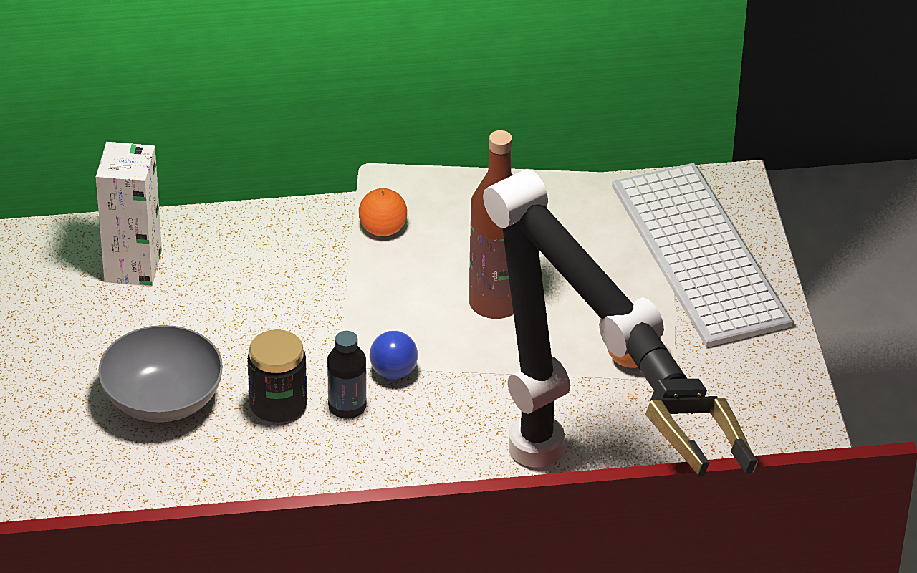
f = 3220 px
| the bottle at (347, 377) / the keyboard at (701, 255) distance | 0.6 metres |
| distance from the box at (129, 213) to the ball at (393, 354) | 0.4 metres |
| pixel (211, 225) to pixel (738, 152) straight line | 1.4 metres |
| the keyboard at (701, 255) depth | 4.6 metres |
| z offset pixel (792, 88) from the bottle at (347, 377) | 1.4 metres |
